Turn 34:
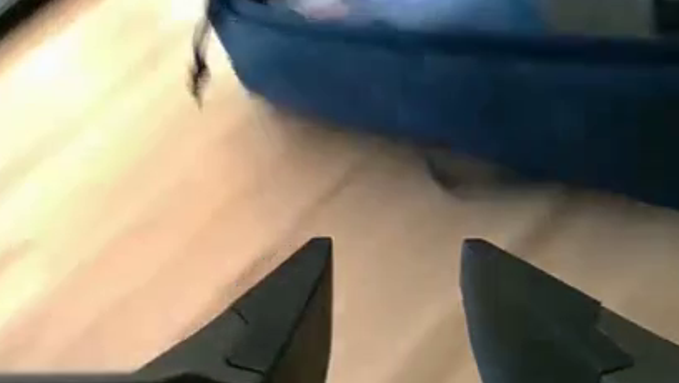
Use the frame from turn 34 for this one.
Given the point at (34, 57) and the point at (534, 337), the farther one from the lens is the point at (34, 57).
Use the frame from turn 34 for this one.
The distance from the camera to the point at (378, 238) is 252 mm.
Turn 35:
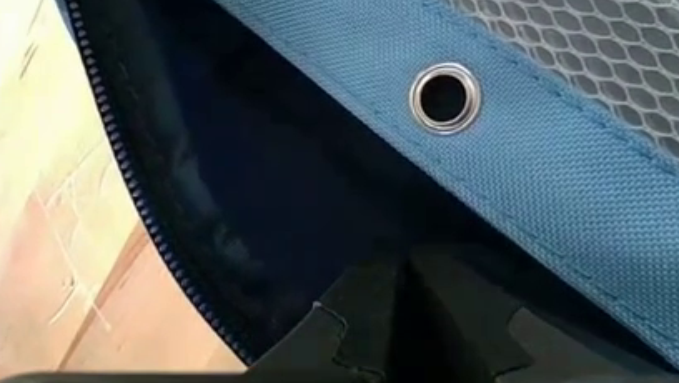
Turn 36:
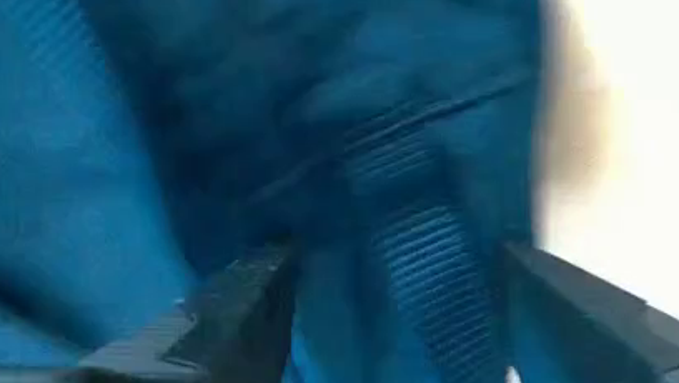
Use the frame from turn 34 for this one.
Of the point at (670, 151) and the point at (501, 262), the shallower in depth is the point at (501, 262).
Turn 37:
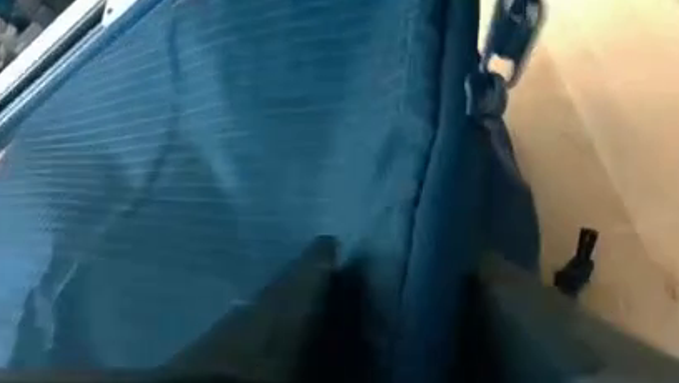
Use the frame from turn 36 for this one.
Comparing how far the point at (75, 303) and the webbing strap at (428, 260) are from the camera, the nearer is the webbing strap at (428, 260).
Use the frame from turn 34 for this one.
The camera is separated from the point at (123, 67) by 388 mm.
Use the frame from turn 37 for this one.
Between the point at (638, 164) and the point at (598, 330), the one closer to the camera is the point at (598, 330).
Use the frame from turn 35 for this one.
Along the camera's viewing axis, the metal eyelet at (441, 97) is 101 mm out.
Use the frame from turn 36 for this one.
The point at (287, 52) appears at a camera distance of 107 mm.
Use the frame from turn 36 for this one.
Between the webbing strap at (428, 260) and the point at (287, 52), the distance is 50 mm.
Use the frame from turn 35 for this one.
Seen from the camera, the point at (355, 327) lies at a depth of 67 mm.
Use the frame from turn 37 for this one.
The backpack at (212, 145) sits 196 mm from the camera.
